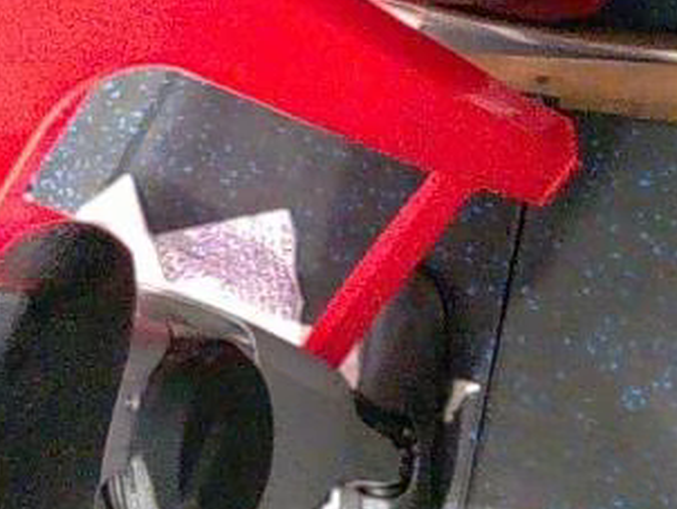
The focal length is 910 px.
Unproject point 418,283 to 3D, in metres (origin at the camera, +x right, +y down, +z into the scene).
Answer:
(0.060, 0.019, 0.650)

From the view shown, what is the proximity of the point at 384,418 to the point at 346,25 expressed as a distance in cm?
30.1

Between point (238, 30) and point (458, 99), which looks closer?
point (238, 30)

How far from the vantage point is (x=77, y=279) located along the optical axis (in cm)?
8.2

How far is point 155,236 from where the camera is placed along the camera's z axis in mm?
766

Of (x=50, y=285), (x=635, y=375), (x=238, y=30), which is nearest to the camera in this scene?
(x=50, y=285)

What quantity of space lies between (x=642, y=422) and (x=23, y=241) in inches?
22.36

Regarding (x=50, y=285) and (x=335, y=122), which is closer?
(x=50, y=285)

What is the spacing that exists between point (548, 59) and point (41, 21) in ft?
1.566

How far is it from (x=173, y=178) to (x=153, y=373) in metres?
0.464

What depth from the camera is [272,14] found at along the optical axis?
0.345 meters

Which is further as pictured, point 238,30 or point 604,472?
point 604,472

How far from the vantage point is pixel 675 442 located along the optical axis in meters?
0.582

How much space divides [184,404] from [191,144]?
0.470 m

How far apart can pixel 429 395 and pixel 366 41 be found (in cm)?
31.8

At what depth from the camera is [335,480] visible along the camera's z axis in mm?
484

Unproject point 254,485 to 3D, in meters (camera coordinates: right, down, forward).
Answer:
(-0.033, 0.092, 0.353)

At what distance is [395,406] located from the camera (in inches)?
24.96

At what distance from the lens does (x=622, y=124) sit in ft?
2.007

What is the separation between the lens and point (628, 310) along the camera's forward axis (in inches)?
23.57

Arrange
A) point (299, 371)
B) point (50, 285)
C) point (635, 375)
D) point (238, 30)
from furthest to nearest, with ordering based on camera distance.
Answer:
point (635, 375) > point (299, 371) > point (238, 30) > point (50, 285)

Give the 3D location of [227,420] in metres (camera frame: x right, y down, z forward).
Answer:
(-0.042, 0.063, 0.339)

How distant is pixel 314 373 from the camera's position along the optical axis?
1.466 feet
